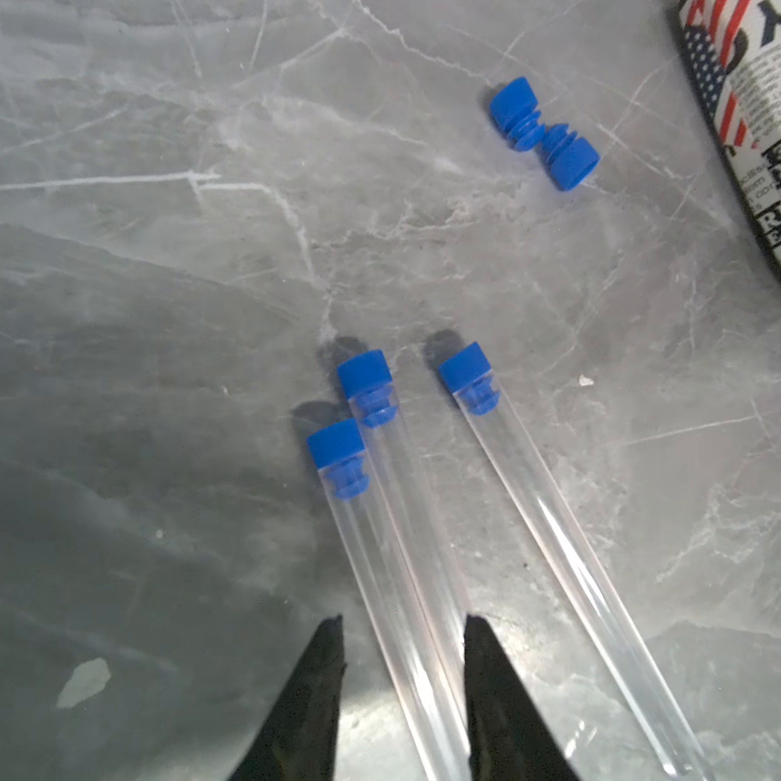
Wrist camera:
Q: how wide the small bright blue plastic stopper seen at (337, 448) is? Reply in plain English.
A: About 1.4 cm.
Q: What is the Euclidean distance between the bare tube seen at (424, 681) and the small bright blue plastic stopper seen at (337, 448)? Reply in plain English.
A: Around 7.4 cm.
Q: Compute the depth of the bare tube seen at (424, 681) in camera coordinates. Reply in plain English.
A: I'd estimate 13.6 cm.
